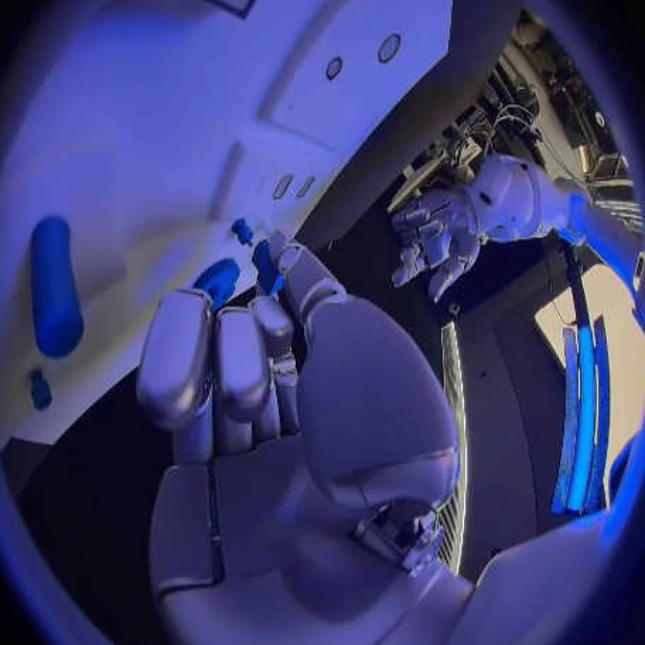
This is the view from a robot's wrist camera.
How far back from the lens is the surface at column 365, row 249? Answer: Somewhere near 1584 millimetres.
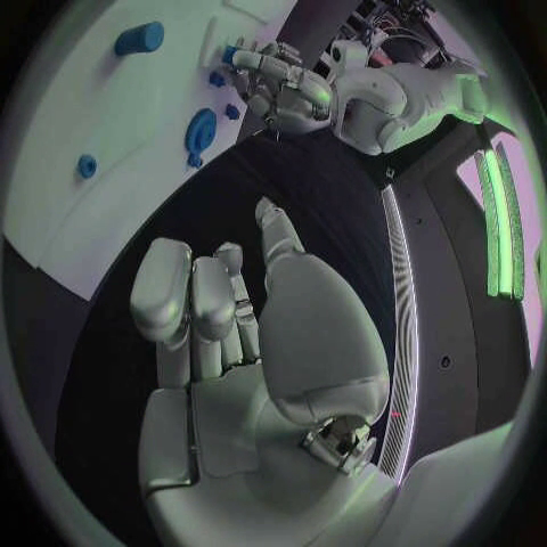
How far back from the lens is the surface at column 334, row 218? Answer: Somewhere near 1045 millimetres.
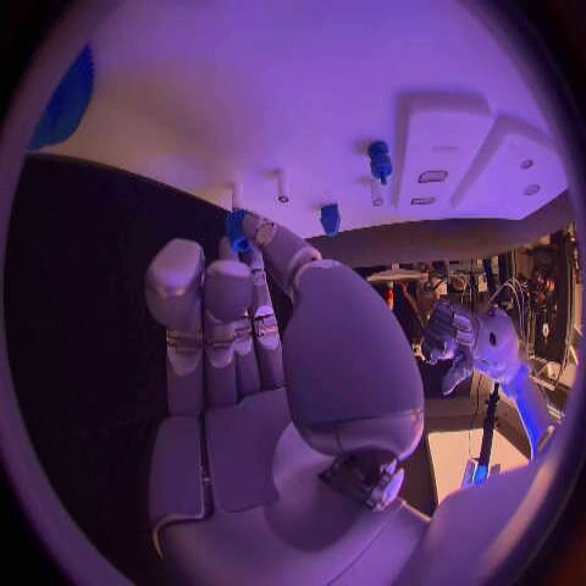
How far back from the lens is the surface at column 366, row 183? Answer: Somewhere near 118 millimetres.
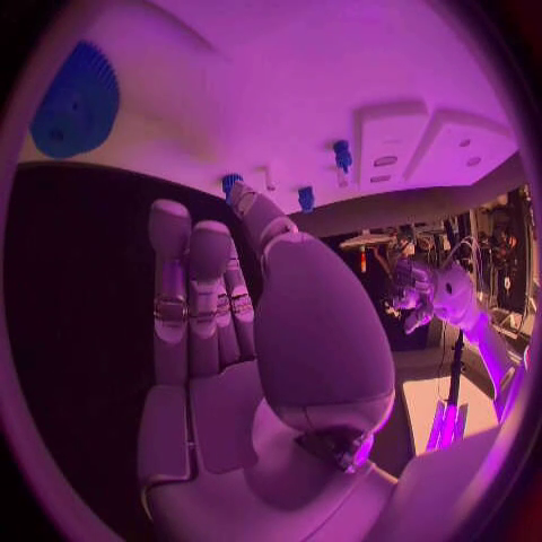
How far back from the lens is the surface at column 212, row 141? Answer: Somewhere near 89 millimetres.
